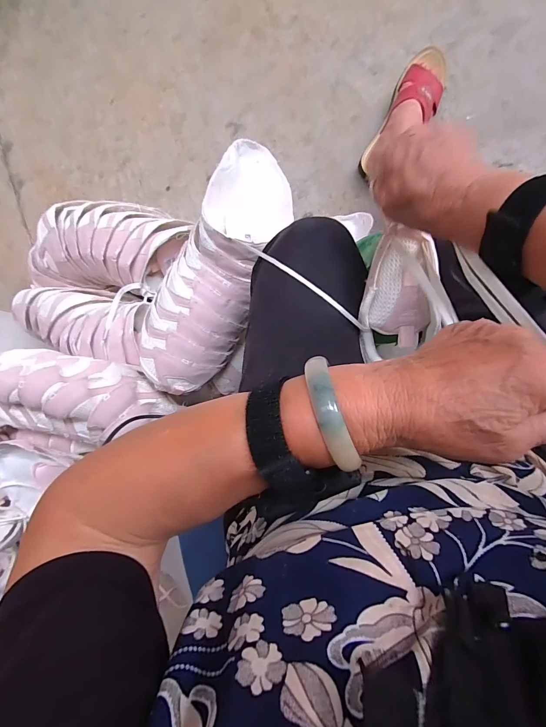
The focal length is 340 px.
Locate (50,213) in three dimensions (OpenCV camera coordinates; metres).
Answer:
(-0.401, -0.271, 0.622)

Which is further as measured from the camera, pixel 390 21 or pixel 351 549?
pixel 390 21

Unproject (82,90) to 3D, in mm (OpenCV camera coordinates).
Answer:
(-412, -591, 746)

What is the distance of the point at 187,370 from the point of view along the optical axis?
0.51 metres

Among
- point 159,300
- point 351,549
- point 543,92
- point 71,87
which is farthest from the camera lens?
point 71,87

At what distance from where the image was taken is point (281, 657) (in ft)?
0.49

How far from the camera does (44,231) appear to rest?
628 mm

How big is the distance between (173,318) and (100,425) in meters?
0.19

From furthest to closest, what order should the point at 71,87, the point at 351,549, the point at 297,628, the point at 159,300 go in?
the point at 71,87 > the point at 159,300 > the point at 351,549 > the point at 297,628

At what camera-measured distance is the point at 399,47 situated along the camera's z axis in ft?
2.21

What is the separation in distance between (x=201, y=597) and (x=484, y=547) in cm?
15.6

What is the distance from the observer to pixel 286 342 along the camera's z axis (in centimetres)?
35.5

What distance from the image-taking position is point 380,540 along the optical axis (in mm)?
190

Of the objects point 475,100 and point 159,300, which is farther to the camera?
point 475,100

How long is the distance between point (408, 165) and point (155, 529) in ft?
0.98

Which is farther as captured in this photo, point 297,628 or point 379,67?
point 379,67

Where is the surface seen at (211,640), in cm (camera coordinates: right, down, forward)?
(-3.1, 13.8, 17.1)

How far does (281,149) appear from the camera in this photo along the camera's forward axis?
708 millimetres

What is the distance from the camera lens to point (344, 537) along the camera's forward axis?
0.628ft

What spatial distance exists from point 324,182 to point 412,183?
513 millimetres

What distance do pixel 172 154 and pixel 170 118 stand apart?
69 millimetres

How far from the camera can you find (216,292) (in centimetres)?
49.5

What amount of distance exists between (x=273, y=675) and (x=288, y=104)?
2.851 ft
